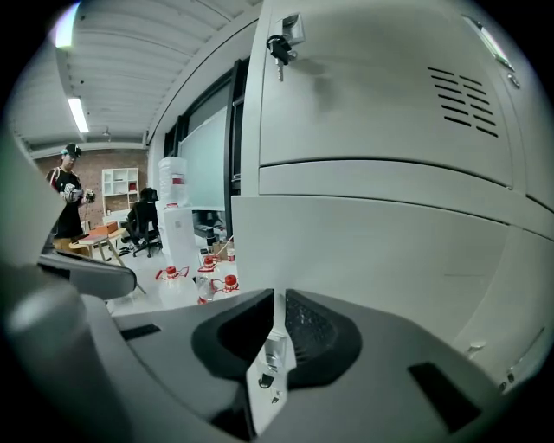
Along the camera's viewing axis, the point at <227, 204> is 118.5cm out.
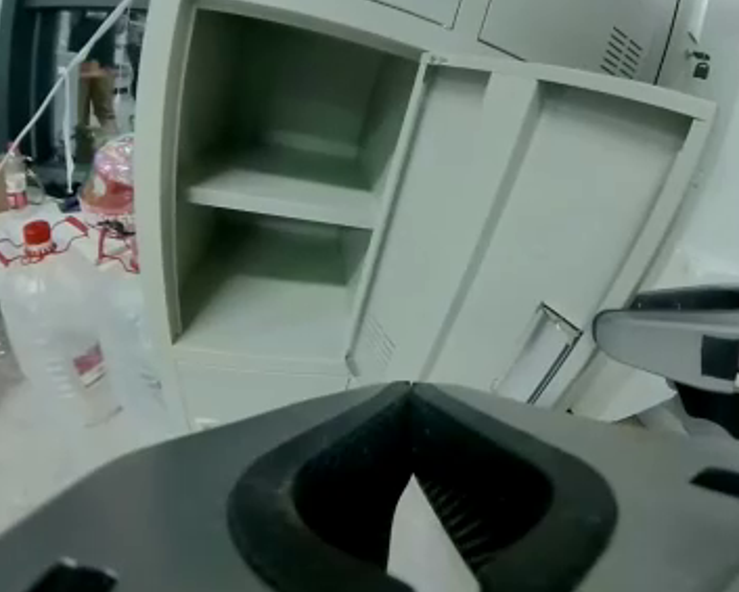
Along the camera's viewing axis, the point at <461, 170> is 24.5cm out.
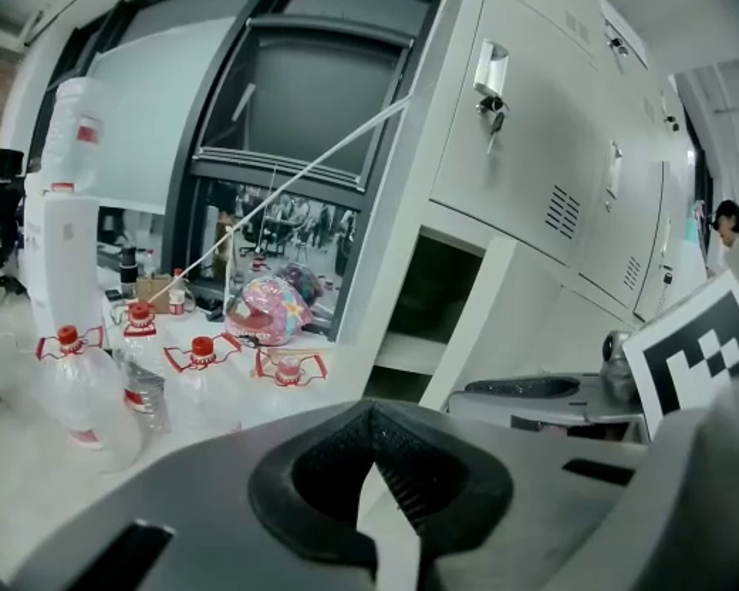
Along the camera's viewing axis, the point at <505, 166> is 21.7cm out.
